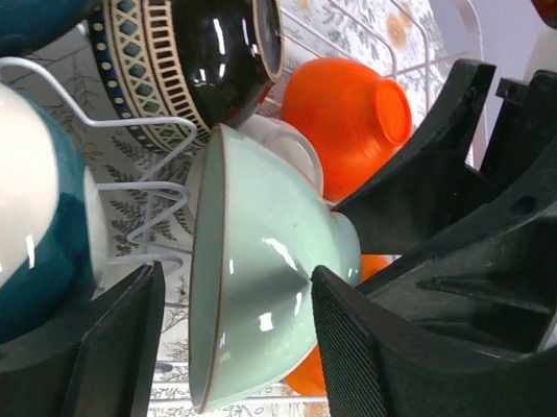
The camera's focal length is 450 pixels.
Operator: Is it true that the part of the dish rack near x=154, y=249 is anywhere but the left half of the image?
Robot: No
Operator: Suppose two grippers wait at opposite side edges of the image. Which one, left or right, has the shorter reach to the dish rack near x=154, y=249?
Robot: Left
